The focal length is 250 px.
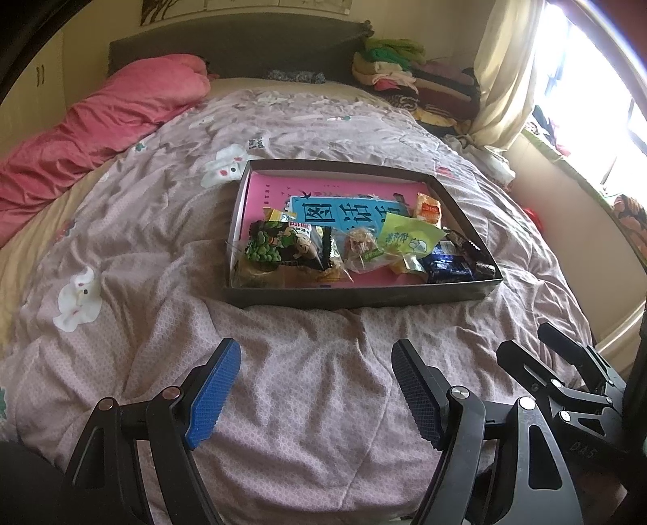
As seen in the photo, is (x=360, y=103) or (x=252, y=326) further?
(x=360, y=103)

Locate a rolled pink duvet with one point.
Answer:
(93,129)

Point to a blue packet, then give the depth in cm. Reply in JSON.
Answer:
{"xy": [449, 266], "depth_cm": 24.1}

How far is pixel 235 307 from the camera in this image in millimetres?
195

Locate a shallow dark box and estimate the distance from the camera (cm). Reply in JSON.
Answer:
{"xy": [364, 297], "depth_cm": 21.6}

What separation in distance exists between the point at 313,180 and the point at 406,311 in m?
0.234

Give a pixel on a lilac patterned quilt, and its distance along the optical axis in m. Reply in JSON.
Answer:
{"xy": [161, 225], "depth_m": 0.255}

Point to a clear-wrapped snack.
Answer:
(361, 248)

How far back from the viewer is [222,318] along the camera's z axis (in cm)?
18.9

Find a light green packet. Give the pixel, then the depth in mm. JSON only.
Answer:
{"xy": [409, 238], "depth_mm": 230}

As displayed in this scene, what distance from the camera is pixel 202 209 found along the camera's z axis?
275 millimetres

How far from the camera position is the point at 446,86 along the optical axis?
124.9cm

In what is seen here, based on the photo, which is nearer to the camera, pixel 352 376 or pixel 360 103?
pixel 352 376

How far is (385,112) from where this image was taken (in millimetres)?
815

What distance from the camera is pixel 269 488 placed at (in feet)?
0.418

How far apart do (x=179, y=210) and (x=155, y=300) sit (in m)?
0.142

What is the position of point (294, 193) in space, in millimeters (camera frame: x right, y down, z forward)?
(-32, -115, 329)

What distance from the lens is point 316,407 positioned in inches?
6.71

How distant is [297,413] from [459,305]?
0.677ft

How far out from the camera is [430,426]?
67 mm

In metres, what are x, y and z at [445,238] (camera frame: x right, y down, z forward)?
(0.155, -0.047, 0.275)

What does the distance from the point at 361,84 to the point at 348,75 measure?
0.585 feet

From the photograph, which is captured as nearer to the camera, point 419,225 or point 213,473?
point 213,473
